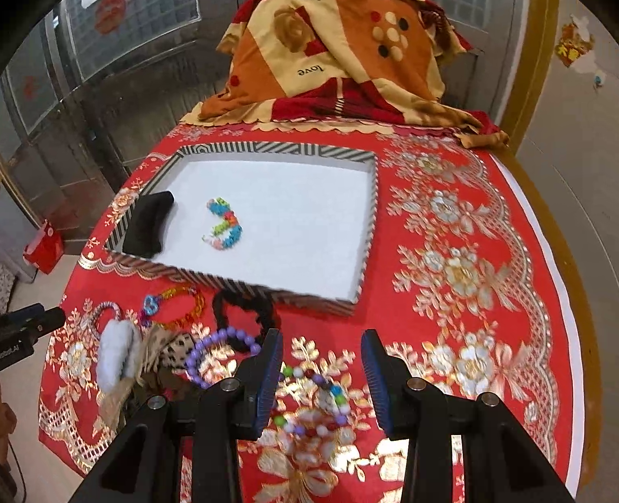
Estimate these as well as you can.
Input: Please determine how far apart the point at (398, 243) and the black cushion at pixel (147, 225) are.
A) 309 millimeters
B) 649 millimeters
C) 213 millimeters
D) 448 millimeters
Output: A) 309 millimeters
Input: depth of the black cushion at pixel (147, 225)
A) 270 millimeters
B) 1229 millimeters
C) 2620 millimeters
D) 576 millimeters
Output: A) 270 millimeters
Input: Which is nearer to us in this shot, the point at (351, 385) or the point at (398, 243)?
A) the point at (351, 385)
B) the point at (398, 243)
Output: A) the point at (351, 385)
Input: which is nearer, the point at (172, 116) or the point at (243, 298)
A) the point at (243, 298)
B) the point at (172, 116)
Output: A) the point at (243, 298)
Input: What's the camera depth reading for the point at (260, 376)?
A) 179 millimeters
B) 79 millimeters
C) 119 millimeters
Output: B) 79 millimeters
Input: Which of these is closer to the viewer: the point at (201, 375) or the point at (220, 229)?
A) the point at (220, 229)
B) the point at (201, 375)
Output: B) the point at (201, 375)
